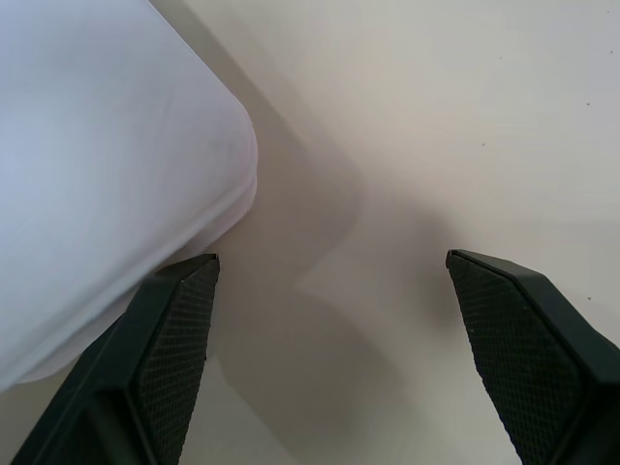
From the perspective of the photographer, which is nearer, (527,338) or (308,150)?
(527,338)

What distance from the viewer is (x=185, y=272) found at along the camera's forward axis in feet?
0.242

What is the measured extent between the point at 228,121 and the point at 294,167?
0.098 feet

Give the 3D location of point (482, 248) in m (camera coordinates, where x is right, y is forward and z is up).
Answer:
(0.050, 0.106, -0.005)

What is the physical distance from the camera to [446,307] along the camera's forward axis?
102 millimetres

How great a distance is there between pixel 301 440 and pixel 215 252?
5.2 cm

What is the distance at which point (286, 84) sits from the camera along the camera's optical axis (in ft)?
0.380

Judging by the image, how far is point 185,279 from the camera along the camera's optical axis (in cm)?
7.1

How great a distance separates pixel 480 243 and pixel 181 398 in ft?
0.281

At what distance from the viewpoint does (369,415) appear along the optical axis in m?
0.095

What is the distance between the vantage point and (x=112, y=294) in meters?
0.077

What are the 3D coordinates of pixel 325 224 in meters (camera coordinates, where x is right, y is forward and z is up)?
(0.006, 0.106, 0.002)

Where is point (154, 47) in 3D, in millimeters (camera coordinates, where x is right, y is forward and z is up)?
(-35, 88, 43)

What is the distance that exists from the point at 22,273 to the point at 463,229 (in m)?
0.106

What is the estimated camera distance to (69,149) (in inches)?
3.11

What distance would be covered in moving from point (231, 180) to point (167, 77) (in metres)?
0.028

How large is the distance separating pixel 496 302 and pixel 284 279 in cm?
5.1

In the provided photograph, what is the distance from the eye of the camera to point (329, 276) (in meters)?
0.103

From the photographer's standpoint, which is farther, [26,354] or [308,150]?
[308,150]

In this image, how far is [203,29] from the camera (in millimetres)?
118

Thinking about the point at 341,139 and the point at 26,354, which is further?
the point at 341,139
